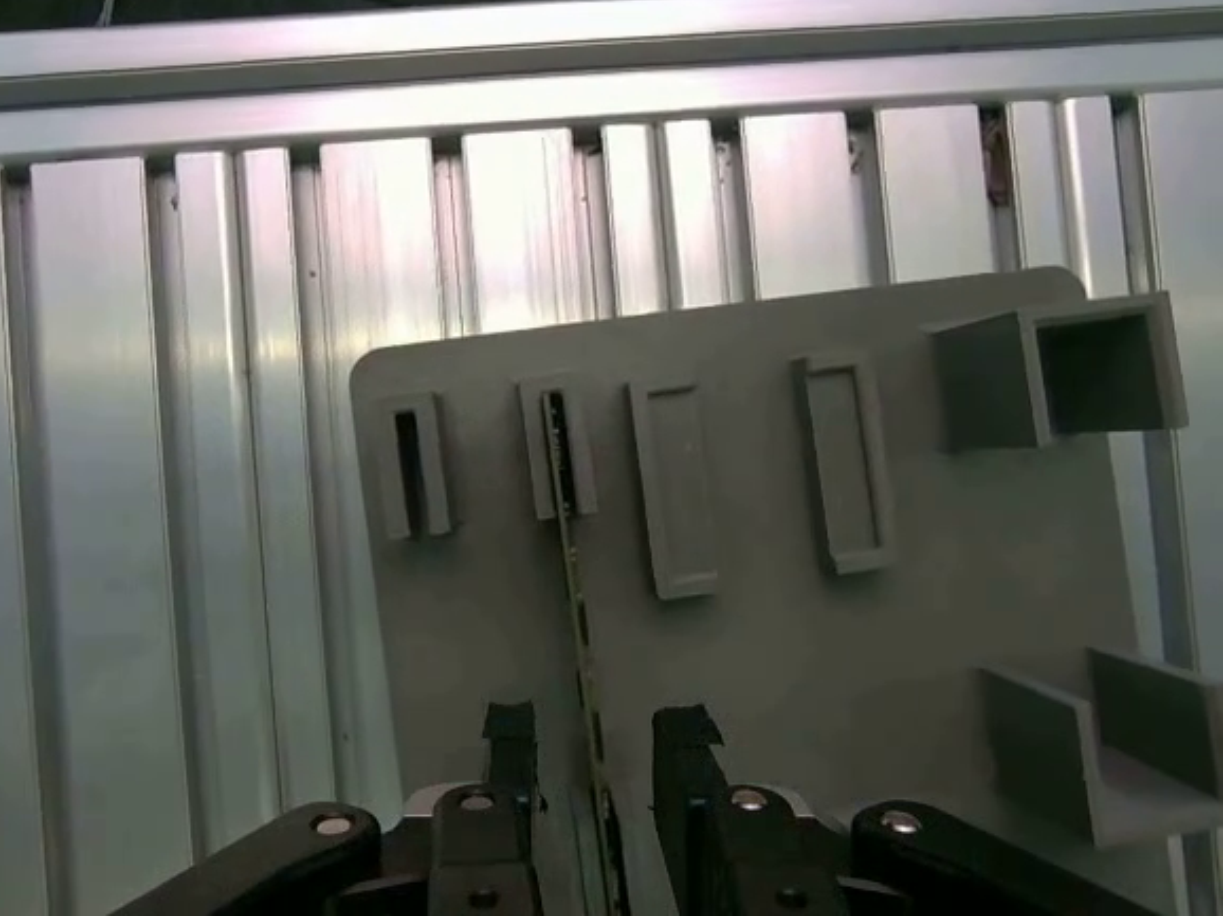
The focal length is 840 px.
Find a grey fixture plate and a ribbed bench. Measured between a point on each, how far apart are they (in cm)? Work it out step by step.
Grey fixture plate: at (927, 601), depth ≈ 22.8 cm
Ribbed bench: at (104, 536), depth ≈ 22.8 cm
Gap in the image plane ≈ 22.6 cm
Depth gap = 22.8 - 22.8 = 0.0 cm
Distance = sqrt(gap in the image plane^2 + depth gap^2) = sqrt(22.6^2 + 0.0^2) = 22.6 cm
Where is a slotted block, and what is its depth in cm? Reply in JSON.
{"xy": [557, 455], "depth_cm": 20.7}
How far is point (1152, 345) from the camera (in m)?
0.20
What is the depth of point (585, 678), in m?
0.22
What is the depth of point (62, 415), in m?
0.23
